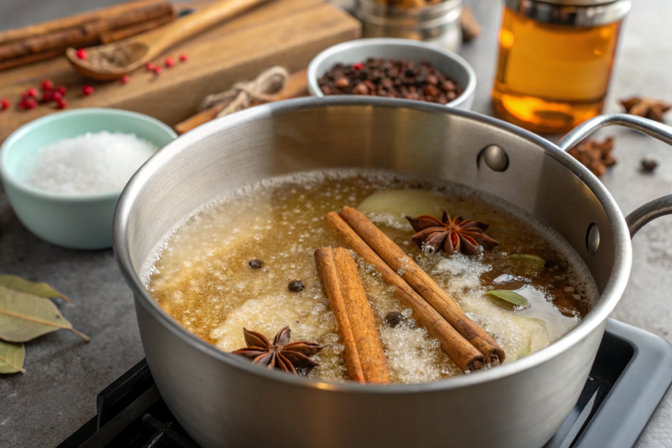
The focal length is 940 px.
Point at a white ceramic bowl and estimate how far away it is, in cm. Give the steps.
Pixel: (396, 52)
Opposite edges: (317, 55), (474, 73)
Span in pixels = sqrt((474 - 317)^2 + (73 - 55)^2) = 158 px
Physical span: about 9.2 cm
Depth = focal length * physical span / span in pixels = 940 * 9.2 / 158 = 54.7 cm
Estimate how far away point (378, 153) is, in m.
0.42
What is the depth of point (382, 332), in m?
0.34
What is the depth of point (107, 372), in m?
0.39
